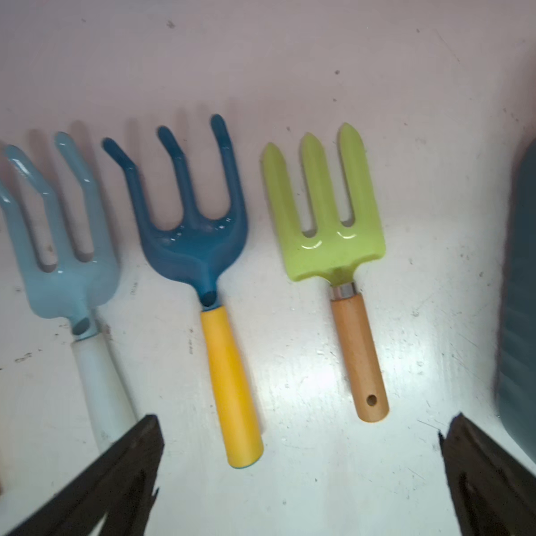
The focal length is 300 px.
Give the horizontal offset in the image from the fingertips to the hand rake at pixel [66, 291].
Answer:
Left: 15.3 cm.
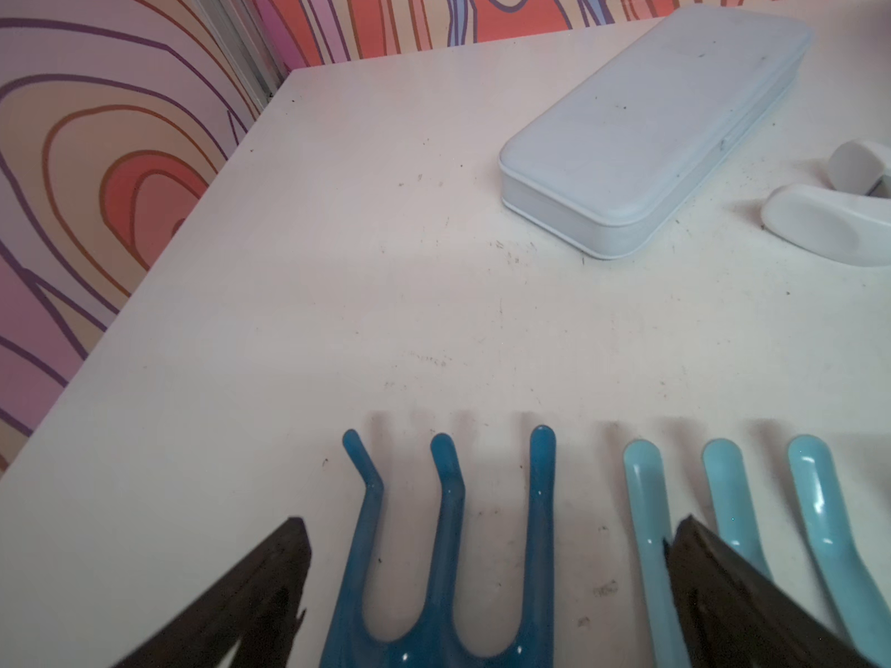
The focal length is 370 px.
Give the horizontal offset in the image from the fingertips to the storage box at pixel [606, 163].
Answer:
Right: 5.8 cm.
